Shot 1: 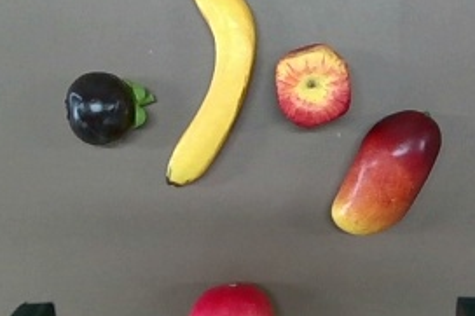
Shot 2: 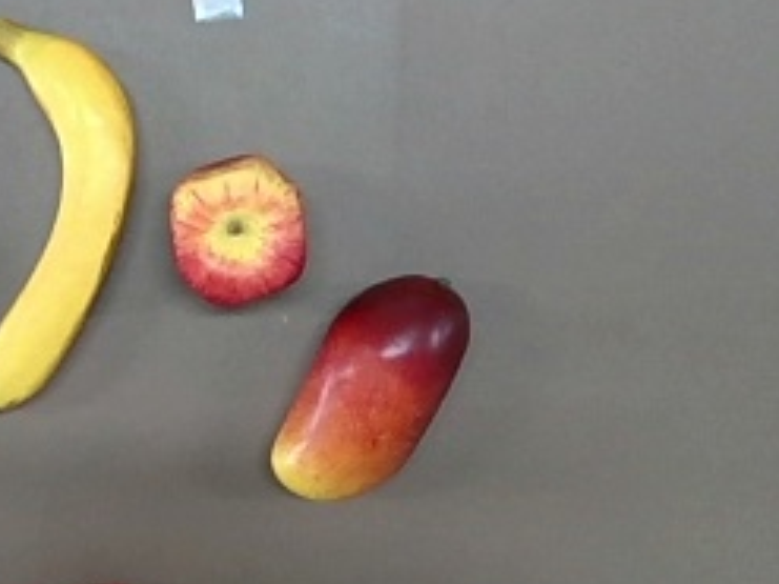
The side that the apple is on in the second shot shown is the left.
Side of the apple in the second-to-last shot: right.
